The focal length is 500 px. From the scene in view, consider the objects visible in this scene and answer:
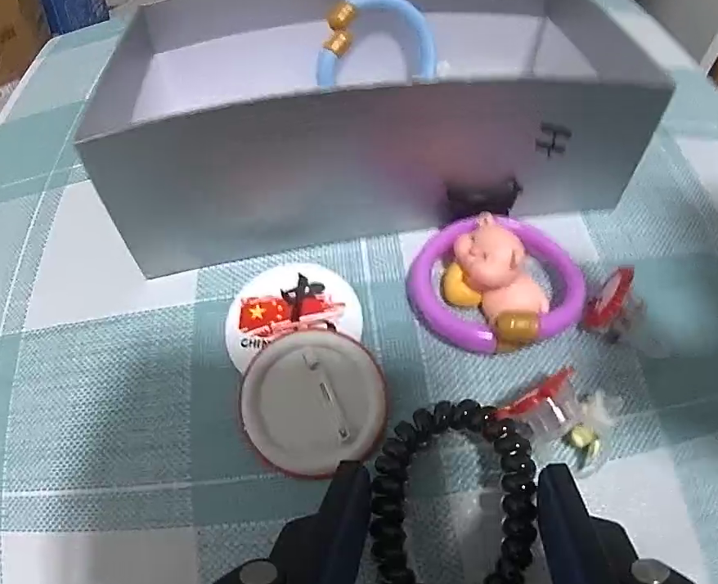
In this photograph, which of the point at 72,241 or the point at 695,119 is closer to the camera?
the point at 72,241

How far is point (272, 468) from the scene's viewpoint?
5.19 inches

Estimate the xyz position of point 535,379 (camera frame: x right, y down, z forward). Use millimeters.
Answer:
(53, 26, 143)

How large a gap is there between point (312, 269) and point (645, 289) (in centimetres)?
11.7

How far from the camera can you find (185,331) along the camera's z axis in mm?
157

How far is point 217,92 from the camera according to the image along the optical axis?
214 mm

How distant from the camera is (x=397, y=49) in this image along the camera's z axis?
21.2 centimetres

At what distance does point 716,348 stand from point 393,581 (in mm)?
136

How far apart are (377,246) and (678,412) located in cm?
11.5

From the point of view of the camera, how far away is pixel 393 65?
0.22m

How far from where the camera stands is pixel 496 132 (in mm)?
142

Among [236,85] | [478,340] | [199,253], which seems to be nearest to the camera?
[478,340]

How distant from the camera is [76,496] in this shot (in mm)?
127

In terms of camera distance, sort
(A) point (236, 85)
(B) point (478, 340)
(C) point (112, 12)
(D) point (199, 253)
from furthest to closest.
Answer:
1. (C) point (112, 12)
2. (A) point (236, 85)
3. (D) point (199, 253)
4. (B) point (478, 340)

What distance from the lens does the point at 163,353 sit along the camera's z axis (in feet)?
0.50

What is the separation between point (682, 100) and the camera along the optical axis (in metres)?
0.23

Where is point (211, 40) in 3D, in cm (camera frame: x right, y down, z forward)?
(-6.7, -10.8, 19.2)

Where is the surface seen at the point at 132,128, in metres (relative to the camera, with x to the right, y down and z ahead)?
(-0.061, -0.044, 0.119)

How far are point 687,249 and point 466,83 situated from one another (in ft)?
0.39

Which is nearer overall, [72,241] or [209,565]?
[209,565]

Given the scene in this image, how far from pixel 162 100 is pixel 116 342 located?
111 mm

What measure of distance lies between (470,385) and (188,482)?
87 millimetres

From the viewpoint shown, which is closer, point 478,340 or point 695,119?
point 478,340
